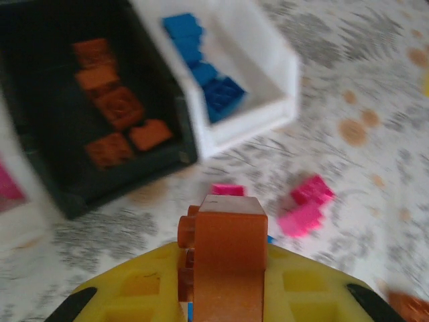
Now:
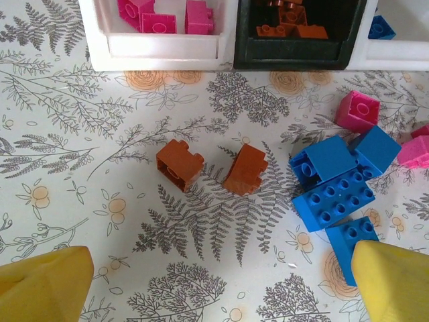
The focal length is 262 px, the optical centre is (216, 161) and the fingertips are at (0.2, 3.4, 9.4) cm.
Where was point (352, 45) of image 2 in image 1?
[193, 143]
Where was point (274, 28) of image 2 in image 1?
[107, 139]
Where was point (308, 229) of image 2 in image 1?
out of view
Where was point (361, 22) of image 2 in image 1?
[193, 118]
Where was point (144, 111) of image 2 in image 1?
out of view
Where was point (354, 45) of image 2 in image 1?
[196, 141]
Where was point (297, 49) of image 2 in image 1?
[136, 169]
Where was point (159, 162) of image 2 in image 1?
out of view
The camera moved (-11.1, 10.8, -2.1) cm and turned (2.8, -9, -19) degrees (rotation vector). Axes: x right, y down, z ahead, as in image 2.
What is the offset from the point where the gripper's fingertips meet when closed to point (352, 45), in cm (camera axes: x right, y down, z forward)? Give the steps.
Match in image 1: (193, 143)
Lens distortion: small
Corrected for the turn = (193, 143) rotated by (-2.8, 9, 19) degrees = (239, 156)
Shift in x = 239 − 352 = -113 px
Pixels from centre = 239 − 216 = 23 px
Depth = (focal length × move right − pixels from centre × move ahead) ÷ shift = (262 × (-11.1) − 23 × (-2.1)) ÷ (-113) = (-2908.2 − (-48.3)) ÷ (-113) = -2859.9 ÷ (-113) = 25.3 cm
Right of the camera ≈ 13.3 cm
Down from the camera ≈ -11.4 cm
From the fingertips = (right, down, depth) − fingertips = (13.3, -11.4, 25.3) − (0.2, 3.4, 9.4) = (13.1, -14.8, 15.9) cm
If I closed now, would that point be between the fingertips? no
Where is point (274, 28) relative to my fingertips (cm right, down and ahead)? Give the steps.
Match in image 1: (107, 139)
Lens distortion: small
Corrected for the turn = (107, 139) rotated by (-2.8, 9, 19) degrees = (163, 126)
Shift in x = 163 − 274 = -111 px
Pixels from centre = 163 − 216 = -53 px
Depth = (focal length × move right − pixels from centre × move ahead) ÷ shift = (262 × (-11.1) − (-53) × (-2.1)) ÷ (-111) = (-2908.2 − 111.3) ÷ (-111) = -3019.5 ÷ (-111) = 27.2 cm
Right of the camera = (x − centre x) × depth ÷ focal length = (274 − 216) × 27.2 ÷ 262 = 6.0 cm
Down from the camera = (y − centre y) × depth ÷ focal length = (28 − 161) × 27.2 ÷ 262 = -13.8 cm
From the fingertips = (right, down, depth) − fingertips = (6.0, -13.8, 27.2) − (0.2, 3.4, 9.4) = (5.8, -17.2, 17.8) cm
If I closed now, would that point be between the fingertips? no
